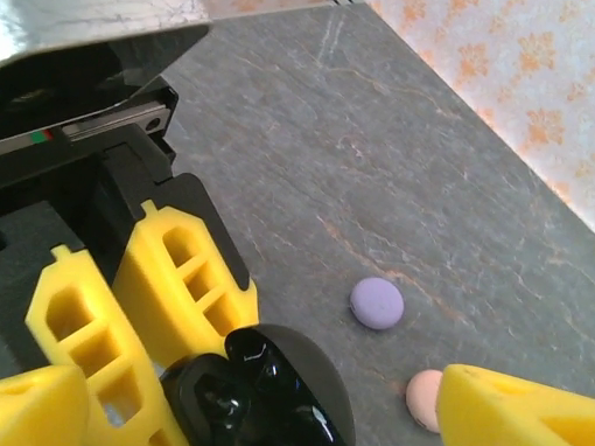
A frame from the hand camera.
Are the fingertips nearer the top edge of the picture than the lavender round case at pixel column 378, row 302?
No.
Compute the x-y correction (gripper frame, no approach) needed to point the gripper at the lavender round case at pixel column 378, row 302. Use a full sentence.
To line the gripper up with the lavender round case at pixel column 378, row 302 in its own frame, it should move 10.7 centimetres right and 18.2 centimetres down.
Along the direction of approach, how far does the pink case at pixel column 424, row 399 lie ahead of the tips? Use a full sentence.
To be level with the pink case at pixel column 424, row 399, the gripper must still advance 19.9 centimetres.
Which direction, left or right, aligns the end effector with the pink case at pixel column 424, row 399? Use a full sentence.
The pink case at pixel column 424, row 399 lies to the gripper's right.
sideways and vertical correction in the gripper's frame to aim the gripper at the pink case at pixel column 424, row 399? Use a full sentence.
Aligning the claw with the pink case at pixel column 424, row 399 in the tool frame takes 13.3 centimetres right and 22.7 centimetres down.
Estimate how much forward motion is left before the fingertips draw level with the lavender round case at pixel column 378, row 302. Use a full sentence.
The forward offset of the lavender round case at pixel column 378, row 302 from the gripper's fingertips along the approach axis is 27.1 centimetres.
